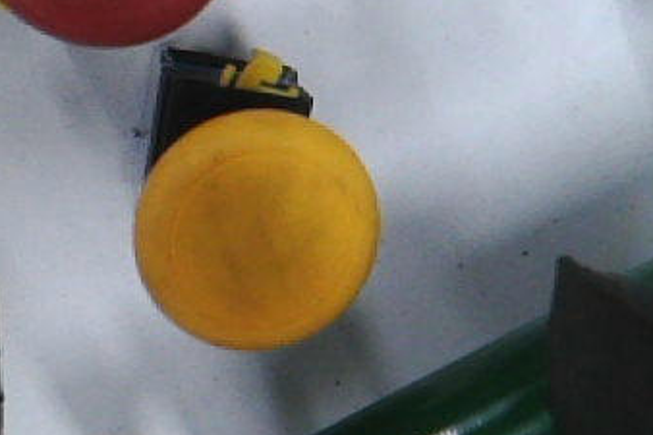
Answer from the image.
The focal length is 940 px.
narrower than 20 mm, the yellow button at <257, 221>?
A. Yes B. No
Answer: B. No
